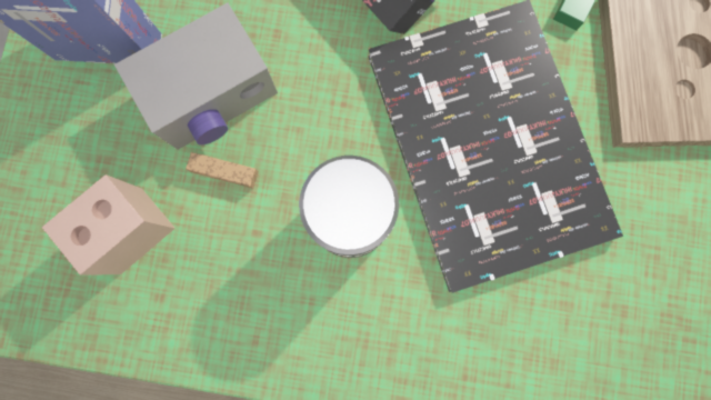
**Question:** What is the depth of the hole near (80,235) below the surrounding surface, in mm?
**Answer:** 12

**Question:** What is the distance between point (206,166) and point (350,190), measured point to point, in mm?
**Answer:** 168

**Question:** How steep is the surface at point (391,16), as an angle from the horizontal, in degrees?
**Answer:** 32

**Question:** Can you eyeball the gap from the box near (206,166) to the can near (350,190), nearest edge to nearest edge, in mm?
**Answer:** 60

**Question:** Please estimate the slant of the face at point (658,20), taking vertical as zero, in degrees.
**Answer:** 90

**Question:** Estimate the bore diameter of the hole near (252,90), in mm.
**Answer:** 25

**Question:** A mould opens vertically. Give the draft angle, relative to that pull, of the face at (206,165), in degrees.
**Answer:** 90

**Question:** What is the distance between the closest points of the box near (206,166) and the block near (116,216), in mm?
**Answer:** 45

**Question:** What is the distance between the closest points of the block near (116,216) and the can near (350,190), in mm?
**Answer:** 129

